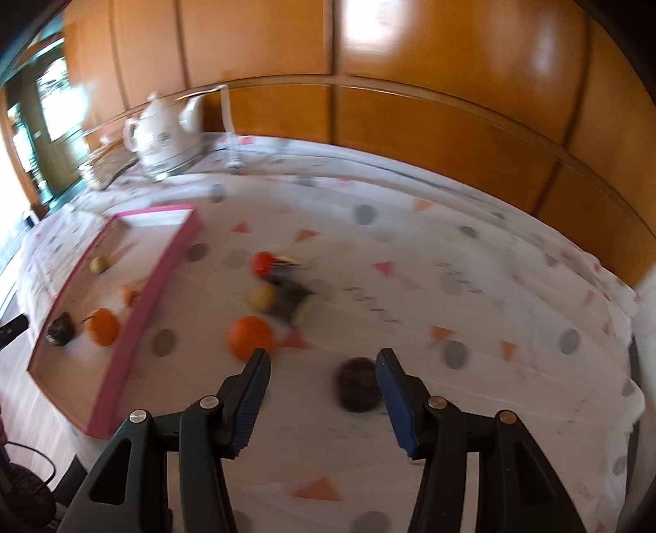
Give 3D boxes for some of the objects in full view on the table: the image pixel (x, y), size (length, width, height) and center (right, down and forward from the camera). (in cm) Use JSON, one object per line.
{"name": "red tomato", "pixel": [261, 263], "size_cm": [2.4, 2.2, 2.1], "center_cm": [-6.6, 0.2, 25.3]}

